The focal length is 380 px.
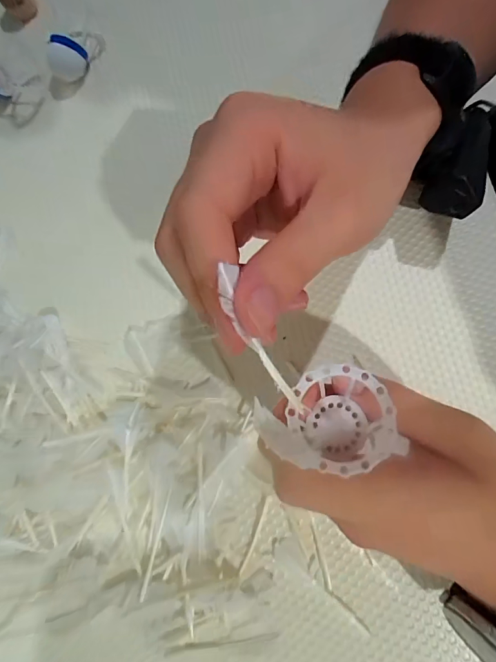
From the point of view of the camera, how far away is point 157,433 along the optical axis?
9.91 inches

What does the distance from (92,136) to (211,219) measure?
0.22m

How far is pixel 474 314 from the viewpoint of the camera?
0.25 m

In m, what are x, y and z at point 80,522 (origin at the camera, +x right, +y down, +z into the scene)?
(-0.102, 0.117, 0.251)

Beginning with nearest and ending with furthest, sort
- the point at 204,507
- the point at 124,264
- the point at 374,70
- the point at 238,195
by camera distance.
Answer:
the point at 238,195 < the point at 374,70 < the point at 204,507 < the point at 124,264

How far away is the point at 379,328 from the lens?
0.26 m

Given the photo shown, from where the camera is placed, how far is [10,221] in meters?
0.29

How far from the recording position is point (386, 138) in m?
0.16

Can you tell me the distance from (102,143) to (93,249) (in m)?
0.08

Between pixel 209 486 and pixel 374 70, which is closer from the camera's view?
pixel 374 70

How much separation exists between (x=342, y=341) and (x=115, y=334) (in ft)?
0.52

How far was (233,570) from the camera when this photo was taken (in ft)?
0.80

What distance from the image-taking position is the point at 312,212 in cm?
13.7

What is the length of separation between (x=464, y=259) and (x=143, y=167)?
244 millimetres

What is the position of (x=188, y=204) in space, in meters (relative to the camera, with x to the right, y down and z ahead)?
(-0.019, -0.042, 0.124)

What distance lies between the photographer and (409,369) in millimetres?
248

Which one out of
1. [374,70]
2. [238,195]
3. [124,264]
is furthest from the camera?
[124,264]

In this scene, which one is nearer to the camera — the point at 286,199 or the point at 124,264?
the point at 286,199

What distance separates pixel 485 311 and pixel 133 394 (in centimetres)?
24.6

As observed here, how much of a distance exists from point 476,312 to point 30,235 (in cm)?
32.1

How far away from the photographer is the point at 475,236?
254mm

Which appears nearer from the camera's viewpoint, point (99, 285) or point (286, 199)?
point (286, 199)

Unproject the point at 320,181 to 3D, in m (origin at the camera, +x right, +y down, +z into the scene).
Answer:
(0.028, -0.057, 0.139)
